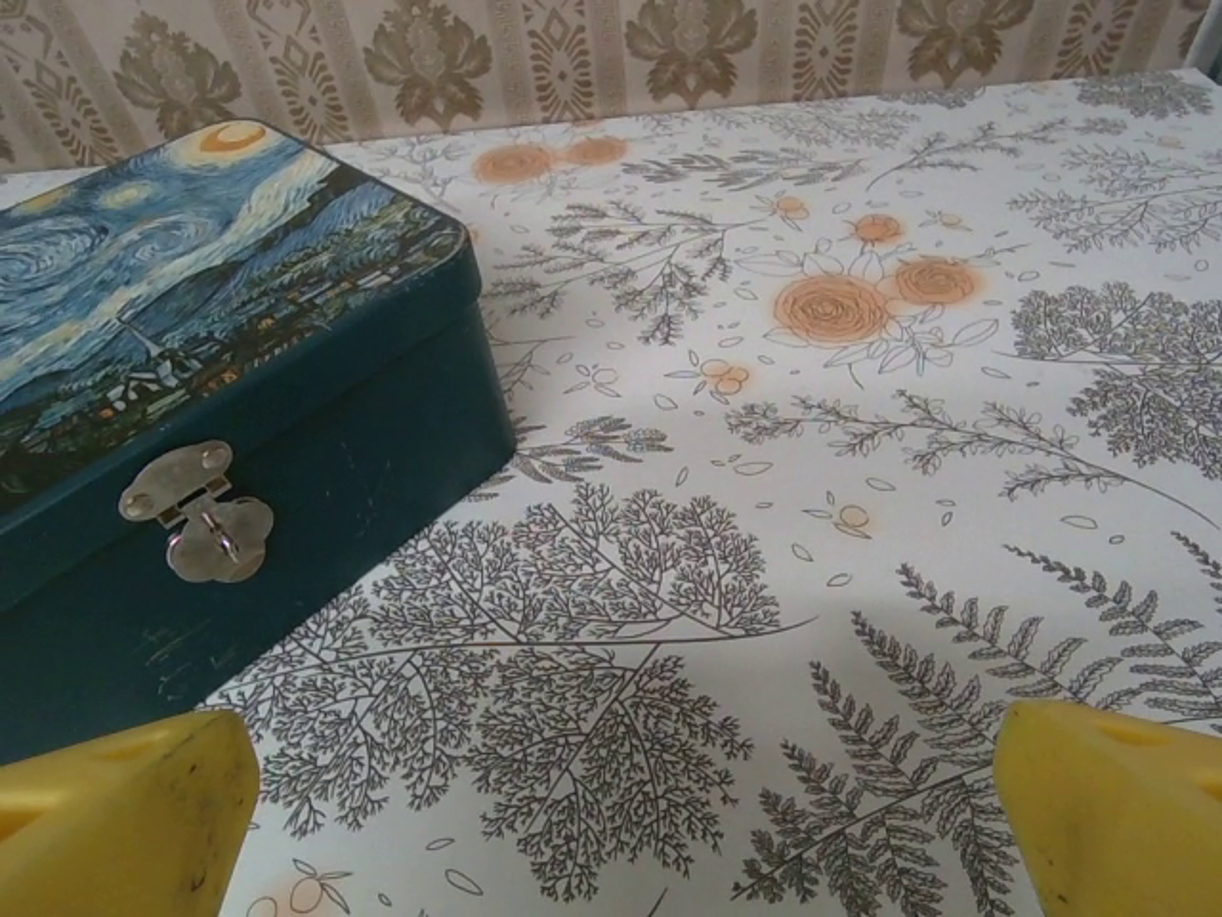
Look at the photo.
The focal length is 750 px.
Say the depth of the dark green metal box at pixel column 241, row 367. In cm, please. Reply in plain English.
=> About 15.4 centimeters.
